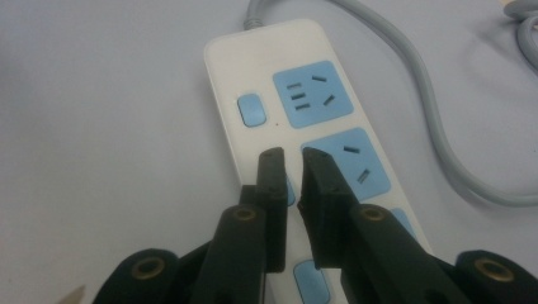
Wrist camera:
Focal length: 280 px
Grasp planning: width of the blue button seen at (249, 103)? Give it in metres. 0.010 m
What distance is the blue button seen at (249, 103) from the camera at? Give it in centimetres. 14.0 cm
